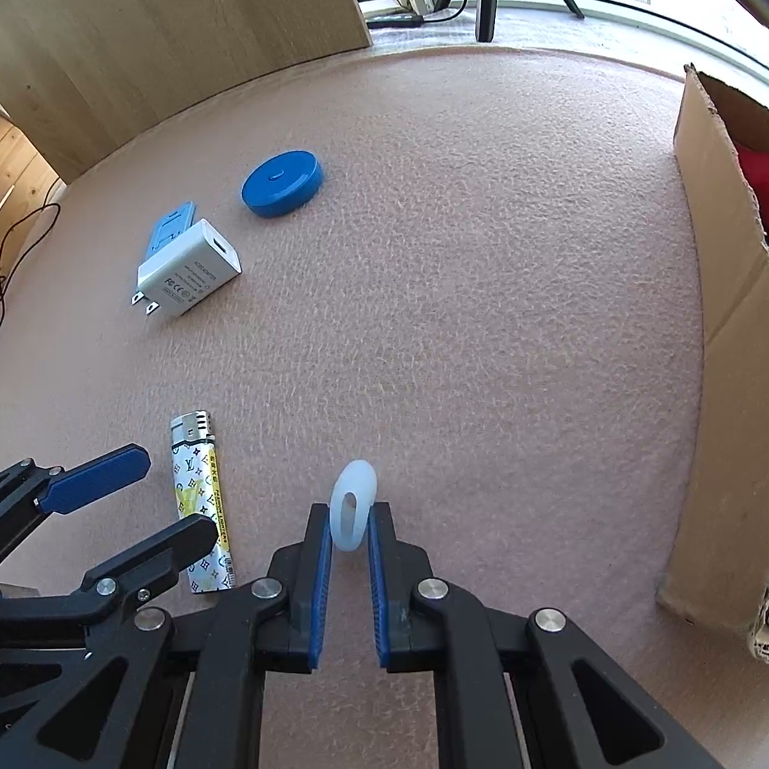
Before I do anything, I need to know how wide the white cap is.
0.013 meters.
What's the range from the camera to the white cap?
(A) 0.082 meters
(B) 0.117 meters
B
The white cap: how long?
(A) 0.067 meters
(B) 0.032 meters
(C) 0.015 meters
(D) 0.143 meters
B
